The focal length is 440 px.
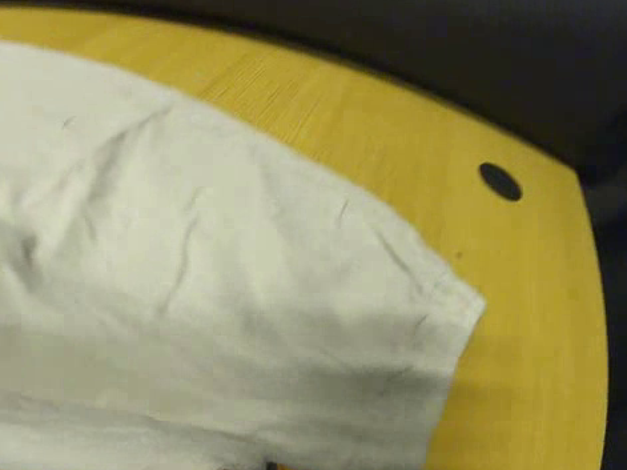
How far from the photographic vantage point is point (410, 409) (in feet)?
0.798

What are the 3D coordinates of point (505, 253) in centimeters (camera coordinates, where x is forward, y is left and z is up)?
(37.2, -18.0, -1.4)

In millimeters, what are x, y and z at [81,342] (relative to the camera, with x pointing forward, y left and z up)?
(211, 132, -68)

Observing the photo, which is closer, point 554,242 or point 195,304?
point 195,304

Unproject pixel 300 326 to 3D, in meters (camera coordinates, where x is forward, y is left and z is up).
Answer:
(0.259, 0.008, -0.065)

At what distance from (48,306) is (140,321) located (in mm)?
59

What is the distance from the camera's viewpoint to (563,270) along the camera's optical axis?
1.278ft

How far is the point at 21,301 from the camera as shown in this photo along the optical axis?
0.211m

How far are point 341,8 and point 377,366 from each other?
0.454m

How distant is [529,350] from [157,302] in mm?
289

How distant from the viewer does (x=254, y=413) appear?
211 millimetres

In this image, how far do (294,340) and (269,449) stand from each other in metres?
0.079

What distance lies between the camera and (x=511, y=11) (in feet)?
1.251

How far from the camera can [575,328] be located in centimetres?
34.6

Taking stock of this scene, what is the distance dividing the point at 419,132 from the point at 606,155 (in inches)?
11.67

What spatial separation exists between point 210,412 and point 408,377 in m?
0.128

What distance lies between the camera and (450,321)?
29.3 cm

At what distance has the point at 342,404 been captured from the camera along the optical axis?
232 mm

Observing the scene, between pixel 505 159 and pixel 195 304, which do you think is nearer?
pixel 195 304

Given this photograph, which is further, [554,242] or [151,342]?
[554,242]

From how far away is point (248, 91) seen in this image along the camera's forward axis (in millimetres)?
421
